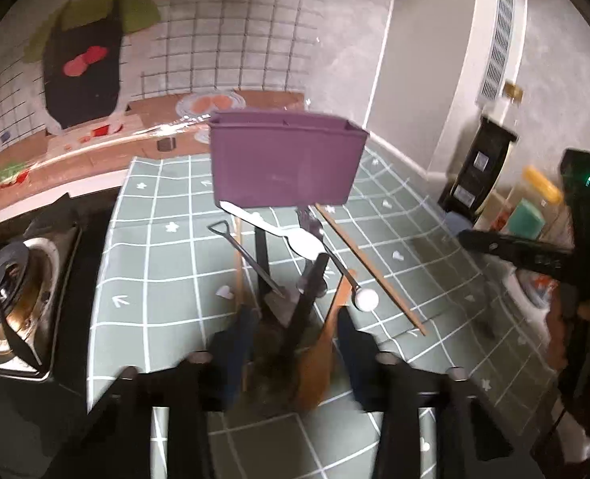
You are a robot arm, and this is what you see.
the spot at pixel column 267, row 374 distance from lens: 15.6 cm
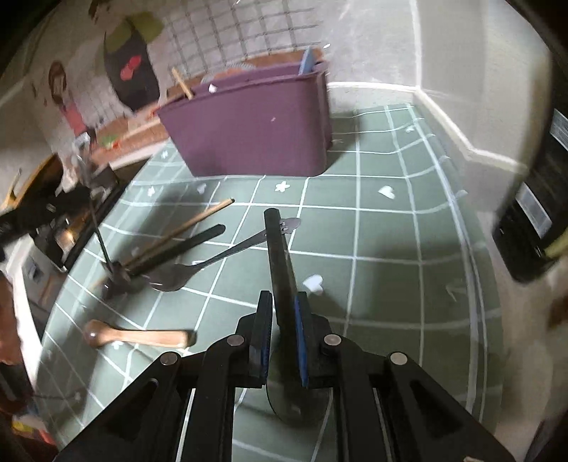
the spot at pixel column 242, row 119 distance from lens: 17.3 cm
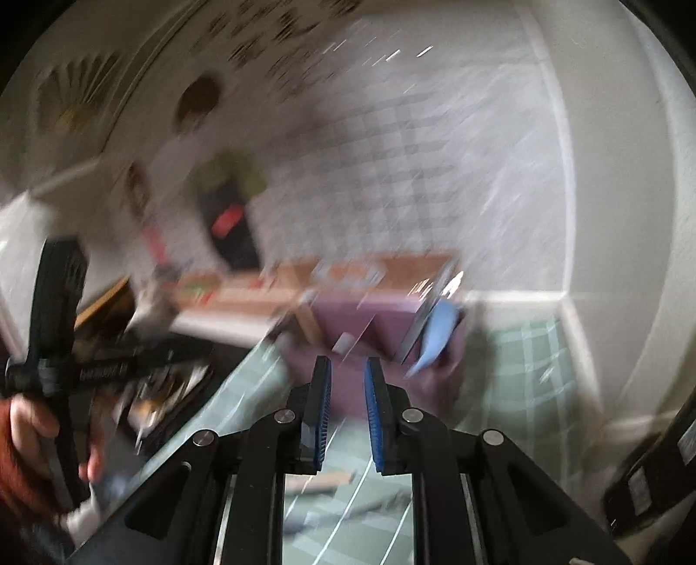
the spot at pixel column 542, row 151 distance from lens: 19.9 cm
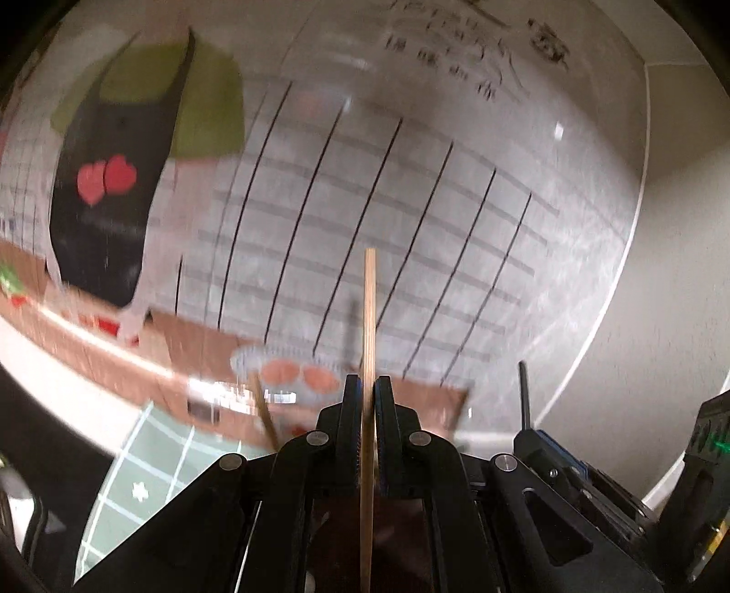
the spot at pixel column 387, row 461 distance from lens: 7.0 cm
